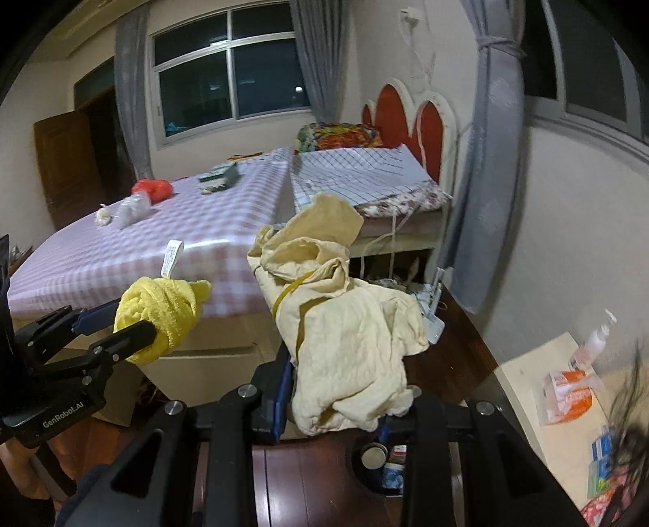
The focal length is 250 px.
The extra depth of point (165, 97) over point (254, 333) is 130.2 centimeters.
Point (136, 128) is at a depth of 159.8 centimeters.
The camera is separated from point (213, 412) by 7.2 centimeters.
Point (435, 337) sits 101.0 centimeters from the camera.
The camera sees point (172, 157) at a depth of 199.4 centimeters.
